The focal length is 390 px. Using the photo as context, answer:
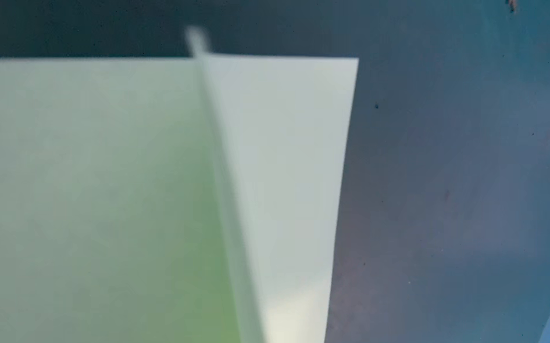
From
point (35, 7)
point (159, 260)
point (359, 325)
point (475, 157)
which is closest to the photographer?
point (35, 7)

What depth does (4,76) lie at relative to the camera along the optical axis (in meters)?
0.06

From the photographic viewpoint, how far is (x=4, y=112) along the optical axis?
0.07 m

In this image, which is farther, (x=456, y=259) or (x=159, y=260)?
(x=456, y=259)

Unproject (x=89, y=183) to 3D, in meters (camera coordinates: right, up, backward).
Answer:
(-0.035, -0.003, -0.074)

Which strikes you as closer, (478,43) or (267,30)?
(267,30)

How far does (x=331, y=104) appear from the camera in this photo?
0.12m

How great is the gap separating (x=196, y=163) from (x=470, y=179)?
0.523 feet

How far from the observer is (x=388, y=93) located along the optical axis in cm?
13.4

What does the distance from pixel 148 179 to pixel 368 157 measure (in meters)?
0.08

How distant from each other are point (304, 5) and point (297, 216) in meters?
0.05

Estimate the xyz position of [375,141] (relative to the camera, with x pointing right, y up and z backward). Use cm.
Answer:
(3.4, 0.8, -13.6)

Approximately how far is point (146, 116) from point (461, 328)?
27.0cm

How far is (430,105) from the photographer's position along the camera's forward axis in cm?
15.5

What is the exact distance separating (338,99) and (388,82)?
2.6 cm

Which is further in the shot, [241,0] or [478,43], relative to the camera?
[478,43]

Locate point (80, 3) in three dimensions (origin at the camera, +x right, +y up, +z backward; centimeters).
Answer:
(-3.2, 2.5, -7.1)

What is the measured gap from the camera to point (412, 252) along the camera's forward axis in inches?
6.98

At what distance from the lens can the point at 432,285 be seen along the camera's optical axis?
0.669ft

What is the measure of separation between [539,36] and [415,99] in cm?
10.7

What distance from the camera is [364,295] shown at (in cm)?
15.8

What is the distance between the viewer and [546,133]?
0.26 metres

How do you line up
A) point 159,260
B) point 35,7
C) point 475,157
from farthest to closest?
point 475,157 → point 159,260 → point 35,7
